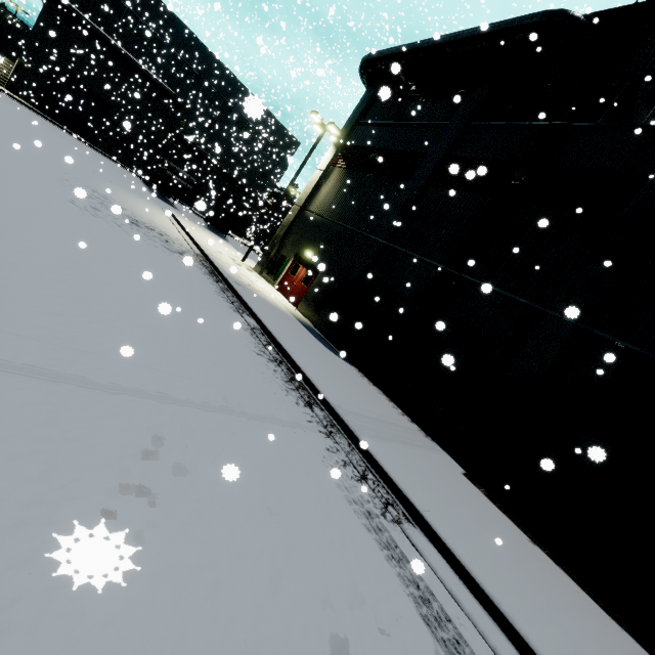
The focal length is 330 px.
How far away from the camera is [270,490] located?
394 centimetres

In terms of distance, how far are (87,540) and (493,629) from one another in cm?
537

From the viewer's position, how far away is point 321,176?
64.9ft

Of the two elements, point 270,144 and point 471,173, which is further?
point 270,144

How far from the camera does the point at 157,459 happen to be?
131 inches

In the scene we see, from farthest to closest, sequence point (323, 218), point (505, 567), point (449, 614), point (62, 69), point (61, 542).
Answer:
point (62, 69), point (323, 218), point (505, 567), point (449, 614), point (61, 542)

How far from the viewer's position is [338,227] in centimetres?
1712

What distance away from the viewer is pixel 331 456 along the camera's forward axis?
5605mm

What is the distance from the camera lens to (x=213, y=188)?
1618 inches

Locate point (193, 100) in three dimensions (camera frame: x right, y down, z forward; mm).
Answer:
(-14605, -24789, 35812)

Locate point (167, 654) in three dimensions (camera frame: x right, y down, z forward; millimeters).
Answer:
(-994, 2030, 2033)

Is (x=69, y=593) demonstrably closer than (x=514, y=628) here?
Yes

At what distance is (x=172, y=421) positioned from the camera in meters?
3.97

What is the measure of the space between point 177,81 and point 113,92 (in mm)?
6375

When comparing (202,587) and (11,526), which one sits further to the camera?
(202,587)

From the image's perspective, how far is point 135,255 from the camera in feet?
30.2

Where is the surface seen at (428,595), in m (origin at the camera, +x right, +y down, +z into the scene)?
(1.23, 3.27, 4.00)

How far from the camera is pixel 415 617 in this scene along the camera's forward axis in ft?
11.6

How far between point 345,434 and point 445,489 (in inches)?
94.7

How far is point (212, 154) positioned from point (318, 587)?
146 ft

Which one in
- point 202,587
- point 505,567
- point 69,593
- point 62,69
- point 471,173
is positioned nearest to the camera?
point 69,593

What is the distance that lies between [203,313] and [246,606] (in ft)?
22.0

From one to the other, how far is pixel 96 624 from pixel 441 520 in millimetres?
4944
